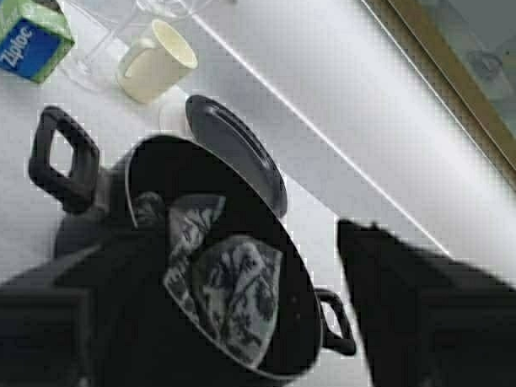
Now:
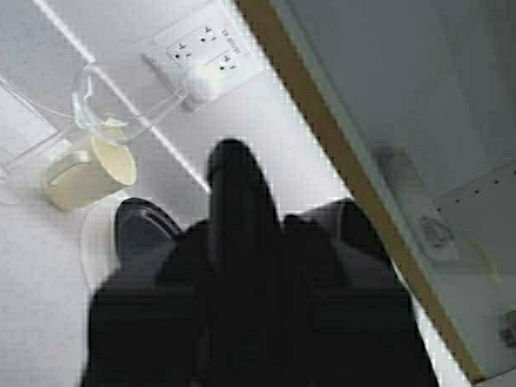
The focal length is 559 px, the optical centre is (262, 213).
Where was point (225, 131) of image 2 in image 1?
[274, 23]
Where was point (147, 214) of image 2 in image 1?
[216, 112]
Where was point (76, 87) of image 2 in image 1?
out of view
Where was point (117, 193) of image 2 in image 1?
[186, 94]
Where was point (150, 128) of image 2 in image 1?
[205, 30]
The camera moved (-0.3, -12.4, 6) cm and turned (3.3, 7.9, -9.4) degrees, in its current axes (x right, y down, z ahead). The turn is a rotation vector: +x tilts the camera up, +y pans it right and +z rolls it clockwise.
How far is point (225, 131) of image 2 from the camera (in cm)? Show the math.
In image 1: (274, 23)
Lens distortion: small
Corrected for the turn = (274, 23) rotated by (-3.3, -7.9, 9.4) degrees = (225, 56)
Parallax in y = 56 - 131 = -75 px
Pixels from centre = 56 - 213 = -157 px
Depth = (focal length * move down - pixels from centre * move ahead) / parallax = (559 * (-12.4) - (-157) * 6) / (-75) = (-6931.6 - (-942)) / (-75) = -5989.6 / (-75) = 79.9 cm
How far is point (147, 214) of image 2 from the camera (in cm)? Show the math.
In image 1: (216, 112)
Lens distortion: small
Corrected for the turn = (216, 112) rotated by (-3.3, -7.9, 9.4) degrees = (153, 131)
Parallax in y = 131 - 214 = -83 px
Pixels from centre = 131 - 213 = -82 px
Depth = (focal length * move down - pixels from centre * move ahead) / parallax = (559 * (-12.4) - (-82) * 6) / (-83) = (-6931.6 - (-492)) / (-83) = -6439.6 / (-83) = 77.6 cm
